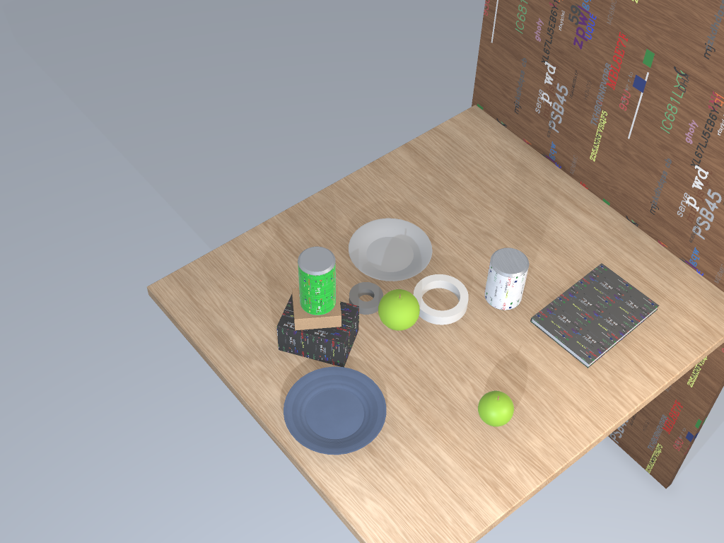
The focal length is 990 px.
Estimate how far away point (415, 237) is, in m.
2.051
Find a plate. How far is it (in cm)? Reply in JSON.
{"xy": [334, 411], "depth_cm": 178.7}
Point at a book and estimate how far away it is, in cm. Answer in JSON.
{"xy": [594, 314], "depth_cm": 192.6}
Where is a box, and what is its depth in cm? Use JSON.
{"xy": [320, 339], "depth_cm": 180.7}
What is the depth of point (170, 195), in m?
3.128
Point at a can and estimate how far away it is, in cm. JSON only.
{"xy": [506, 278], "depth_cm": 187.0}
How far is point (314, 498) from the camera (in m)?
2.460
